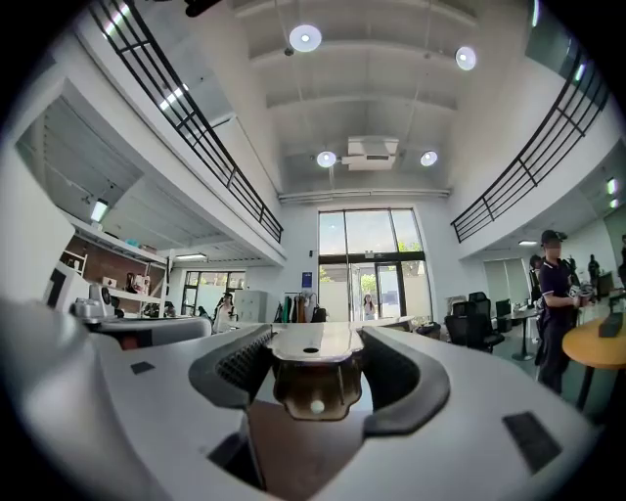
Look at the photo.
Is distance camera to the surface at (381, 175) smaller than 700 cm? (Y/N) Y
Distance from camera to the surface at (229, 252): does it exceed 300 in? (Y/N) N
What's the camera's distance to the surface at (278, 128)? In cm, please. Its depth is about 370 cm.
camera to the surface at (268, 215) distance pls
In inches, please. The surface at (268, 215) sits about 166 in away.
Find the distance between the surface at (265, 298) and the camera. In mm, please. Maybe 4290 mm.
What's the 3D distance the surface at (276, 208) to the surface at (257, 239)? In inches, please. Approximately 86 in.
